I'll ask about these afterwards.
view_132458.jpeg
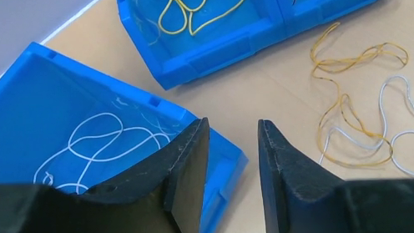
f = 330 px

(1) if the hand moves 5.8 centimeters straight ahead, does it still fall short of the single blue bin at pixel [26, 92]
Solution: yes
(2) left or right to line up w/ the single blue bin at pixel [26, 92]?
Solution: left
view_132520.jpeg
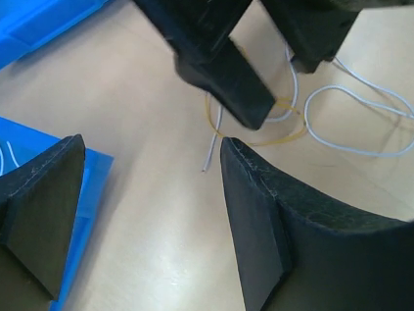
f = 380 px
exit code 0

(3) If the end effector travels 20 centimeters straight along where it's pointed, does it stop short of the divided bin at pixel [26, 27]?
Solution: no
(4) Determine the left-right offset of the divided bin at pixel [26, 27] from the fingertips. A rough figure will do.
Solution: left: 10 centimeters
